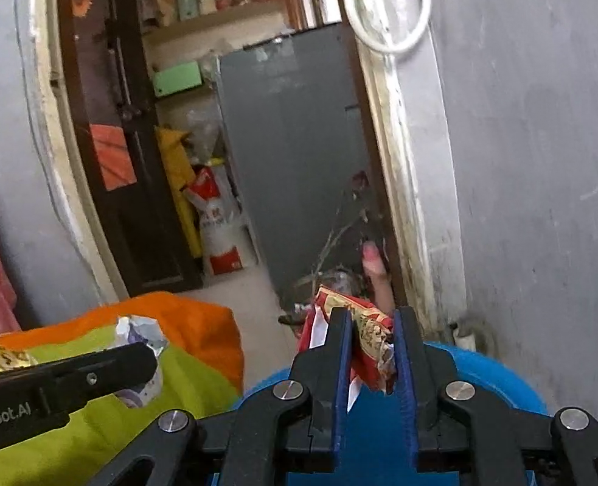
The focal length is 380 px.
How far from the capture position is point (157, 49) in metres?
1.75

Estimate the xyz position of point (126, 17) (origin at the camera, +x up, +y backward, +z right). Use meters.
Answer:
(0.958, -1.311, -0.817)

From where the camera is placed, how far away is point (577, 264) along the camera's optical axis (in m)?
0.45

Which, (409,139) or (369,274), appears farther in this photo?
(369,274)

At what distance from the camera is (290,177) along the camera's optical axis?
1129 mm

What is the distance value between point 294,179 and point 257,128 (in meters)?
0.19

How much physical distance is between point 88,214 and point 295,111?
65.5cm

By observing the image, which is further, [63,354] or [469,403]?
[63,354]

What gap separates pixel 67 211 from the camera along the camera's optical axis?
2.325 feet

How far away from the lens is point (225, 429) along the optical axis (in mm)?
76

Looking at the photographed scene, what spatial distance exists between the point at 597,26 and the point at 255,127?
3.042 feet

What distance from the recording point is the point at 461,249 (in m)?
0.85

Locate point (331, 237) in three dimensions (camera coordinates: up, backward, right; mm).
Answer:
(18, -1179, 103)

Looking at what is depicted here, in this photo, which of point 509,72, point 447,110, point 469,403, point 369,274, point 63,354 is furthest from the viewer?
point 369,274

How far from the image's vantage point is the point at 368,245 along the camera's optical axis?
41.53 inches

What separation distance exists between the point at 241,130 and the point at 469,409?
1081mm

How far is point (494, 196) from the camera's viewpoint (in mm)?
643

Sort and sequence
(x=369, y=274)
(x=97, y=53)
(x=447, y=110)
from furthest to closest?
1. (x=97, y=53)
2. (x=369, y=274)
3. (x=447, y=110)

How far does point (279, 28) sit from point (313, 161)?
1.19 m

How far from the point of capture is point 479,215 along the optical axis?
28.53 inches

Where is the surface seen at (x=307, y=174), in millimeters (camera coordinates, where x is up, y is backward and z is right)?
(209, -1135, 24)

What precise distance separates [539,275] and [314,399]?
639 millimetres

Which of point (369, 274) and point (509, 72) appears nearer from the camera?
point (509, 72)
